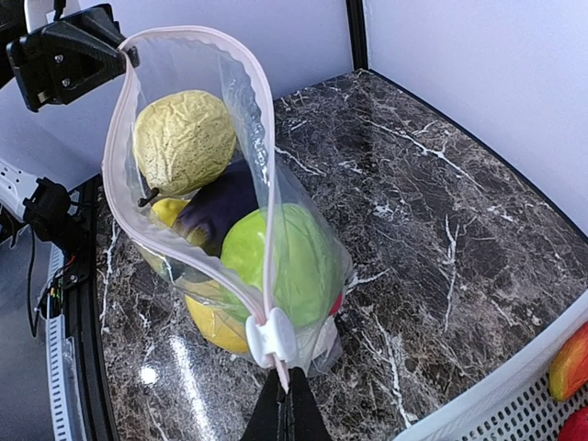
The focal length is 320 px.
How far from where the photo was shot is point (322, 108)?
62.7cm

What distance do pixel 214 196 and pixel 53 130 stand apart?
61.2 cm

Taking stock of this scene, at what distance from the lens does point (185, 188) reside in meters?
0.19

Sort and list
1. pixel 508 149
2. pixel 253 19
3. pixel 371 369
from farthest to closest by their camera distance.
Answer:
pixel 253 19 → pixel 508 149 → pixel 371 369

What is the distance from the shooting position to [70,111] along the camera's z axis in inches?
21.52

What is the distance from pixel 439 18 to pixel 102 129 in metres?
0.73

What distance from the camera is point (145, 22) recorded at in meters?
0.49

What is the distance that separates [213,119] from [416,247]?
315 millimetres

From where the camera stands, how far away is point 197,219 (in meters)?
0.20

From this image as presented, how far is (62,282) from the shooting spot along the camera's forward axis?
1.541 ft

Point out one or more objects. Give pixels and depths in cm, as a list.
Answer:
- white slider (268, 339): 8.7 cm

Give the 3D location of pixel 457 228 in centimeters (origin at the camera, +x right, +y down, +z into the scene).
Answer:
(23.9, 1.0, 39.2)

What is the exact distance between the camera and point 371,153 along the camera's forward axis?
1.683 feet

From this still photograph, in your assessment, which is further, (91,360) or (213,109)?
(91,360)

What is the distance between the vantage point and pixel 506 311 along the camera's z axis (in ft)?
1.00

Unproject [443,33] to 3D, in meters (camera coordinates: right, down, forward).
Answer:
(0.290, -0.345, 0.458)

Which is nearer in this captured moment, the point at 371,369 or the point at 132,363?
the point at 371,369

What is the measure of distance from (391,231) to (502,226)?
16.8 cm
